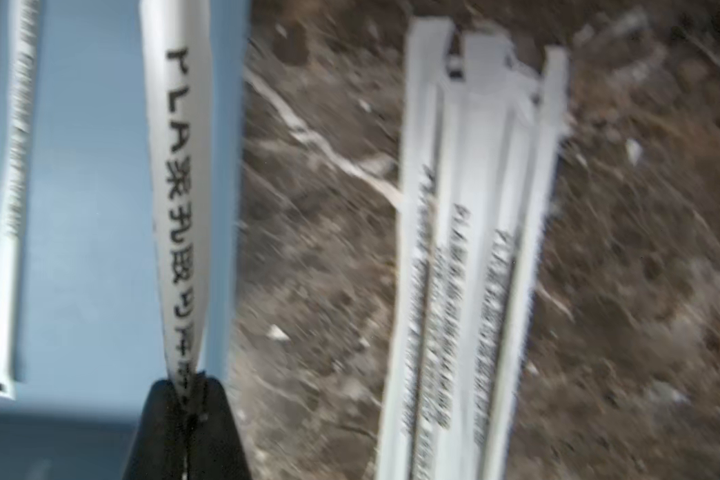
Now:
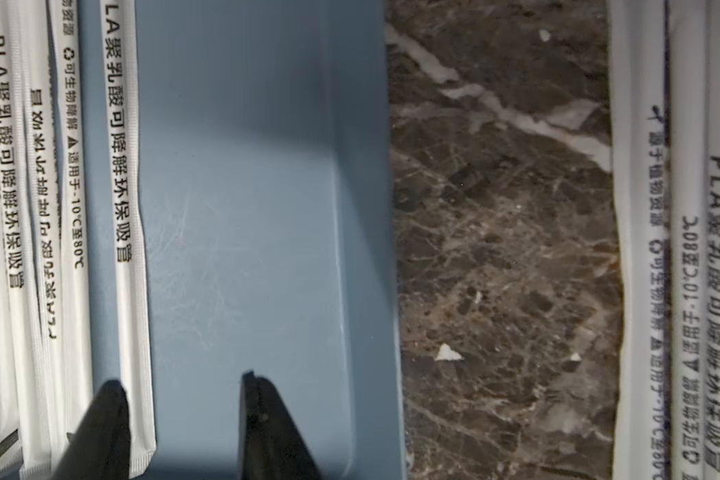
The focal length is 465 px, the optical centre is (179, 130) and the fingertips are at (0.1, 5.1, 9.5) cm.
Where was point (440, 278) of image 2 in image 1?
[278, 274]
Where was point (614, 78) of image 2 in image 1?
[405, 142]
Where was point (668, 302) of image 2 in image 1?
[423, 304]
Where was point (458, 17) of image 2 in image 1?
[309, 82]
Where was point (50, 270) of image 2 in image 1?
out of view
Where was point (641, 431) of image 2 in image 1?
[399, 397]
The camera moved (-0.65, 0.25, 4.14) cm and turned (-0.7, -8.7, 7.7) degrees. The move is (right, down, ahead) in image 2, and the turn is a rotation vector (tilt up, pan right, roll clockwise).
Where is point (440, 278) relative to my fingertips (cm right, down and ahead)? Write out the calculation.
In image 1: (278, 274)
Lens distortion: small
Corrected for the turn = (278, 274) rotated by (0.7, 8.7, -7.7) degrees = (373, 255)
Parallax in x = 373 - 440 = -67 px
Pixels from centre = 373 - 179 = 194 px
Depth = (focal length · move right - pixels from centre · move ahead) / parallax = (465 · (-0.65) - 194 · 4.14) / (-67) = (-302.25 - 803.16) / (-67) = -1105.41 / (-67) = 16.5 cm
Right of the camera ≈ 9.3 cm
Down from the camera ≈ 4.9 cm
From the fingertips = (right, down, depth) - fingertips = (9.3, 4.9, 16.5) - (0.1, 5.1, 9.5) = (9.2, -0.2, 7.0) cm
Between the fingers? no
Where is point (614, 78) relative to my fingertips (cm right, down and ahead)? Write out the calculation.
In image 1: (405, 142)
Lens distortion: small
Corrected for the turn = (405, 142) rotated by (0.7, 8.7, -7.7) degrees = (499, 99)
Parallax in x = 499 - 614 = -115 px
Pixels from centre = 499 - 179 = 320 px
Depth = (focal length · move right - pixels from centre · move ahead) / parallax = (465 · (-0.65) - 320 · 4.14) / (-115) = (-302.25 - 1324.8) / (-115) = -1627.05 / (-115) = 14.1 cm
Right of the camera = (x - centre x) · depth / focal length = (614 - 179) · 14.1 / 465 = 13.2 cm
Down from the camera = (y - centre y) · depth / focal length = (78 - 130) · 14.1 / 465 = -1.6 cm
From the fingertips = (right, down, depth) - fingertips = (13.2, -1.6, 14.1) - (0.1, 5.1, 9.5) = (13.1, -6.7, 4.6) cm
Between the fingers? no
